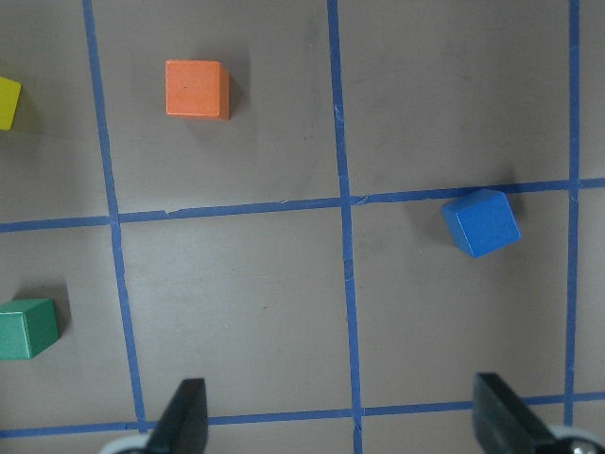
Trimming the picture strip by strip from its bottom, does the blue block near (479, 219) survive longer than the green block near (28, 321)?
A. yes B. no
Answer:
A
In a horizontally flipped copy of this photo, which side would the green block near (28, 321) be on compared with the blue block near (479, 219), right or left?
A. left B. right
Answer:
B
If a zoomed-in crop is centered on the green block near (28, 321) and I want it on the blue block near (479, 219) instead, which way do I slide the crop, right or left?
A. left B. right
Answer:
B
